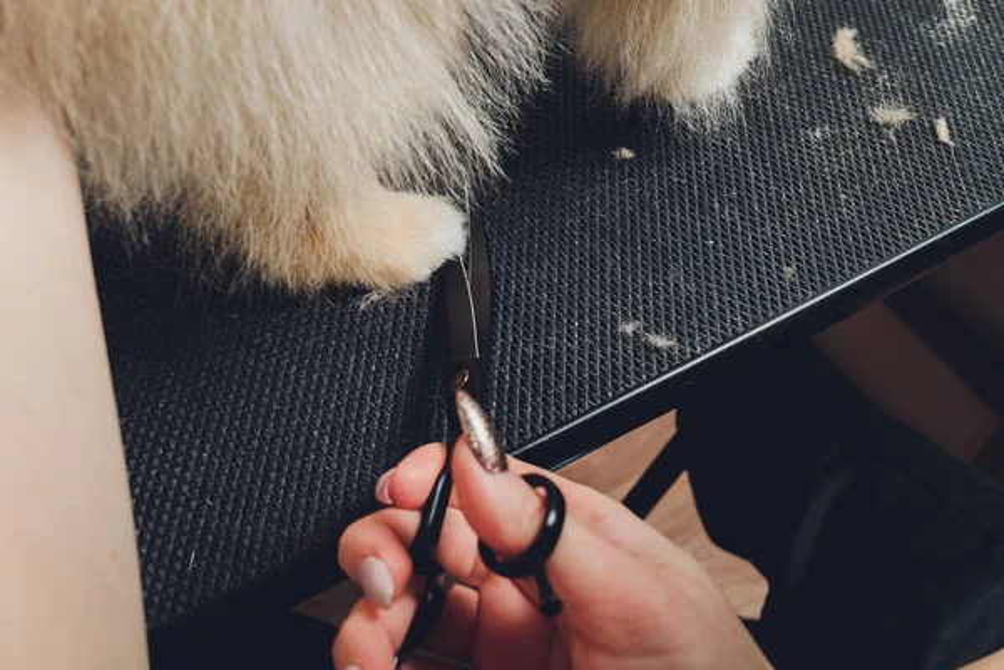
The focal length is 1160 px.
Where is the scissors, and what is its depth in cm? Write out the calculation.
Location: (459, 377)
Edge pixels: (399, 665), (479, 220)
Apparent span = √((479 - 399)² + (665 - 220)²) = 452 px
Actual span ≈ 17.4 cm
Distance = focal length · actual span / apparent span = 1160 · 17.4 / 452 = 44.7 cm
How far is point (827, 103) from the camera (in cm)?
52.4
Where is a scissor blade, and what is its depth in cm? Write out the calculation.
Location: (461, 317)
Edge pixels: (457, 258), (462, 364)
Apparent span = √((462 - 457)² + (364 - 258)²) = 106 px
Actual span ≈ 4.2 cm
Distance = focal length · actual span / apparent span = 1160 · 4.2 / 106 = 46.0 cm
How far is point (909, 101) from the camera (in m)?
0.520
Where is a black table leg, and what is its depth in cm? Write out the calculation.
Location: (660, 473)
Edge pixels: (635, 513), (688, 431)
Apparent span = √((688 - 635)² + (513 - 431)²) = 98 px
Actual span ≈ 5.5 cm
Distance = focal length · actual span / apparent span = 1160 · 5.5 / 98 = 65.1 cm
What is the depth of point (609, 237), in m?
0.490
